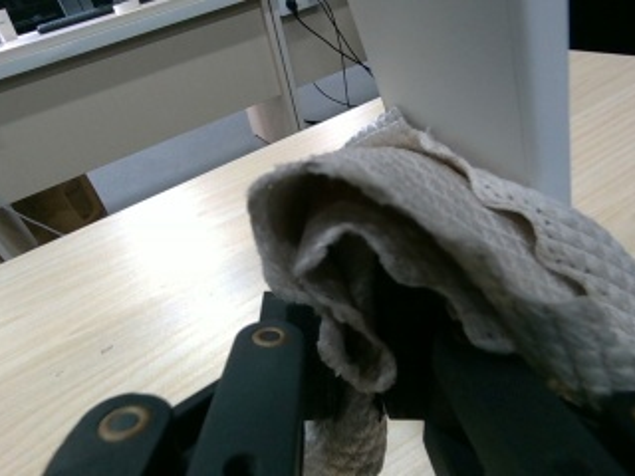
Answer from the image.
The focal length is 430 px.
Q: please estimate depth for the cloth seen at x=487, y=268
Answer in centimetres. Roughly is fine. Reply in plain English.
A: The distance from the camera to the cloth seen at x=487, y=268 is 7 cm.
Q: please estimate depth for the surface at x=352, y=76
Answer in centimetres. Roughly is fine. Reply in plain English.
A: From where the picture was taken, the surface at x=352, y=76 is about 202 cm away.
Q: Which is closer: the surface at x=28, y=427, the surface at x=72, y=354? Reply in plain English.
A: Of the surface at x=28, y=427 and the surface at x=72, y=354, the shallower in depth is the surface at x=28, y=427.
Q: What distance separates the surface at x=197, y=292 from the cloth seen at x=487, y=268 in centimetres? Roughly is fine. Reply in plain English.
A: A string stretched from the surface at x=197, y=292 to the cloth seen at x=487, y=268 would measure 28 cm.
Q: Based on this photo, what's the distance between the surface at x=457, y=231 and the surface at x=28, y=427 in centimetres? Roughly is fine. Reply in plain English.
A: Straight-line distance, the surface at x=457, y=231 to the surface at x=28, y=427: 29 cm.
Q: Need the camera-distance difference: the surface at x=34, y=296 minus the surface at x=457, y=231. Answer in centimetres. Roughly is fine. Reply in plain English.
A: Relative to the surface at x=457, y=231, the surface at x=34, y=296 is further back by 29 cm.
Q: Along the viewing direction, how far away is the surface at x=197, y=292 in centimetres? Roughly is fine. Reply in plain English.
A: The distance between the camera and the surface at x=197, y=292 comes out to 32 cm.
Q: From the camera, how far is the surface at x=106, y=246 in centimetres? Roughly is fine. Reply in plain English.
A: Along the camera's viewing axis, the surface at x=106, y=246 is 40 cm out.
